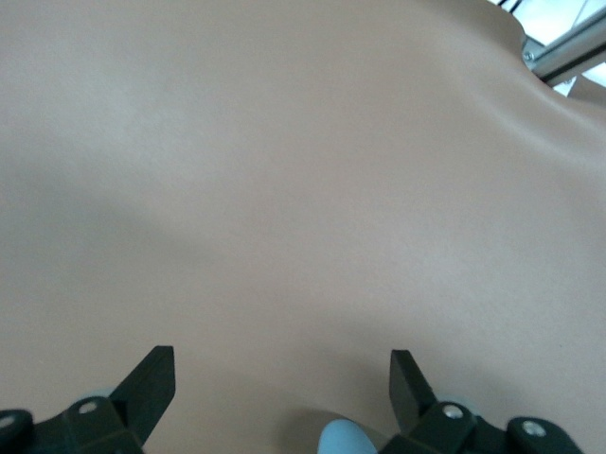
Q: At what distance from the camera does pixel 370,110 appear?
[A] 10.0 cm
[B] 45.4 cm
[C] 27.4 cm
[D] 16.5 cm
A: B
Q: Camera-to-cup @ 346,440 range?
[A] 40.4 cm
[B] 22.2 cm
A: A
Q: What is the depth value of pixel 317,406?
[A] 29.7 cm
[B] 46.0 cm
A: B
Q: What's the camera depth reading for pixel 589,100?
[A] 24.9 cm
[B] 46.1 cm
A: B
